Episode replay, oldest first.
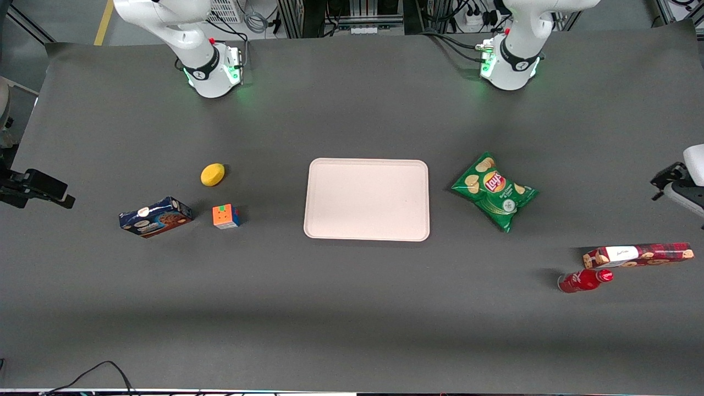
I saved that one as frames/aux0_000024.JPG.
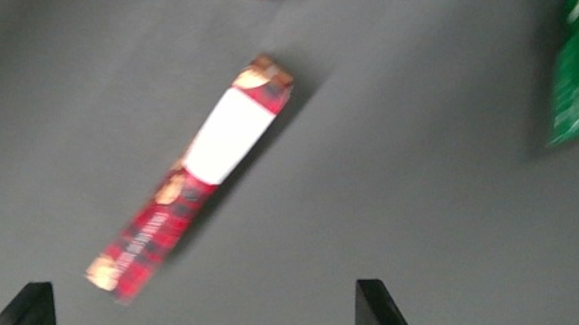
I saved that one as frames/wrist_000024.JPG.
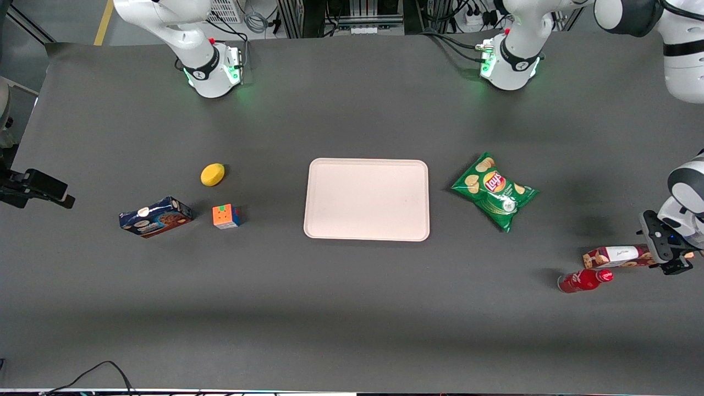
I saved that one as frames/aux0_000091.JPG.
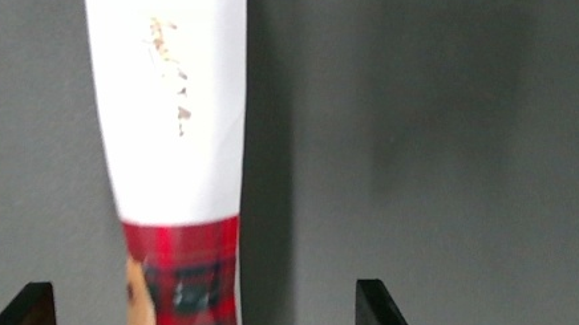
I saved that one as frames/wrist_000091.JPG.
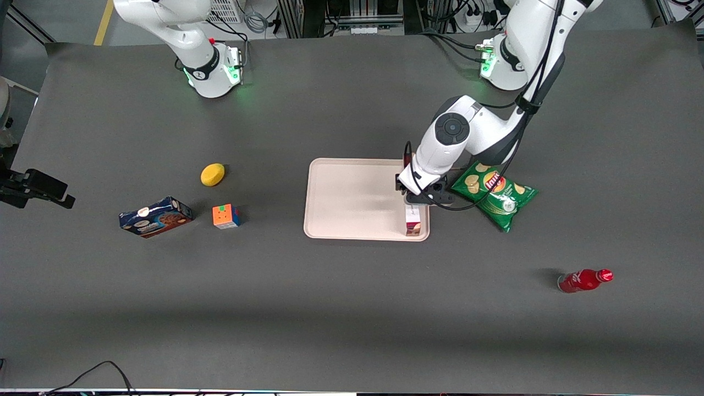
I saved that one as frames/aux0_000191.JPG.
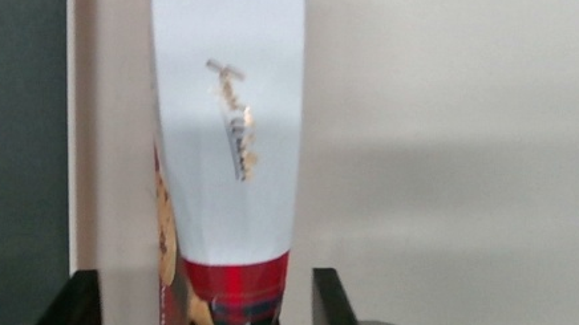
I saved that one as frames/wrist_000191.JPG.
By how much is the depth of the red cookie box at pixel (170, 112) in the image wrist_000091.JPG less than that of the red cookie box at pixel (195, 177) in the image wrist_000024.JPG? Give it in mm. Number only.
293
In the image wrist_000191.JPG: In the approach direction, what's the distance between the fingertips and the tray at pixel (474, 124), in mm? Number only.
70
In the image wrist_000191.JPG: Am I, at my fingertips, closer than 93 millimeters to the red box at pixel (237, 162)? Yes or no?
Yes
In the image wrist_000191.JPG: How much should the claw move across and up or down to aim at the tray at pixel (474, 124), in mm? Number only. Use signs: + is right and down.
+117, -38
